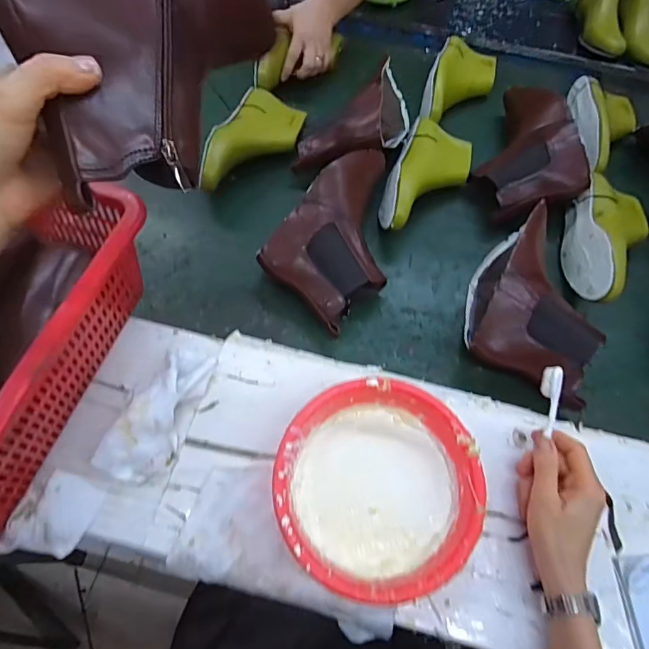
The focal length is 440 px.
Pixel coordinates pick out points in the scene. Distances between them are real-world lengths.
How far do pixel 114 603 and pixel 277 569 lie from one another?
2.914 feet

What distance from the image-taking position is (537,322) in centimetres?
52.0

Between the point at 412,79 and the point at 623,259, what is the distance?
0.514m

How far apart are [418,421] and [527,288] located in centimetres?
21.0

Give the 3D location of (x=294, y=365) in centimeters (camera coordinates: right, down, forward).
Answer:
(-3.5, 4.8, 53.1)

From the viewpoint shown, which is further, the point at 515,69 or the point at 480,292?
the point at 515,69

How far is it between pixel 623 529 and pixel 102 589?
112.1 centimetres

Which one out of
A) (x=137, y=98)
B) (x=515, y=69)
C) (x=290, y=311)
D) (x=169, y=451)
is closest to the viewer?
(x=137, y=98)

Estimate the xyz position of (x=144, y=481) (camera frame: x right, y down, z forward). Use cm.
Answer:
(-18.4, 16.1, 46.0)

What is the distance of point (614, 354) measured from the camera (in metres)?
0.584

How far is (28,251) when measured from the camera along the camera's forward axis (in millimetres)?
476

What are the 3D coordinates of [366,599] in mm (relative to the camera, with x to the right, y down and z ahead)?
(35, 228, 367)

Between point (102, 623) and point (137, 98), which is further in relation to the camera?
point (102, 623)

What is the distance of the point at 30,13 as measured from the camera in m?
0.263

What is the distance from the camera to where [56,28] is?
0.890 feet

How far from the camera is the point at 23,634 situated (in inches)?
39.40

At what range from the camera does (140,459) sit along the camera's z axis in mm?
456

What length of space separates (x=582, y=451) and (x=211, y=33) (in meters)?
0.506

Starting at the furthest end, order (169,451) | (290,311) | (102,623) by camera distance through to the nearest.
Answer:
1. (102,623)
2. (290,311)
3. (169,451)

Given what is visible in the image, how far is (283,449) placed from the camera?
415mm

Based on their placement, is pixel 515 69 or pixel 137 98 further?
pixel 515 69

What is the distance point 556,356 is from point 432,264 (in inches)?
8.44

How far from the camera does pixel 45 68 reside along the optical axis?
0.856ft
